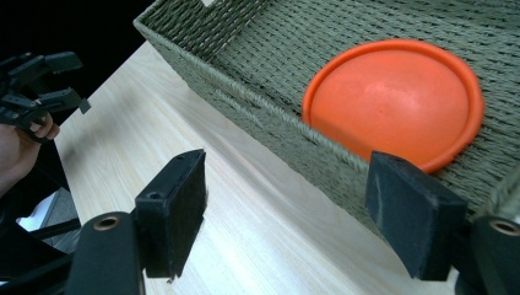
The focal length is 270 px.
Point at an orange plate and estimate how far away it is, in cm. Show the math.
Position in the image: (394, 100)
Edges: (331, 60), (469, 143)
Size in pixels = sqrt((469 - 331)^2 + (143 - 60)^2) = 161 px
Physical size: about 14.3 cm
Depth = focal length * physical size / size in pixels = 270 * 14.3 / 161 = 24.0 cm
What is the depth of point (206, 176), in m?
0.321
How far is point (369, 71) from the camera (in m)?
0.263
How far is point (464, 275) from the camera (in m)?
0.064
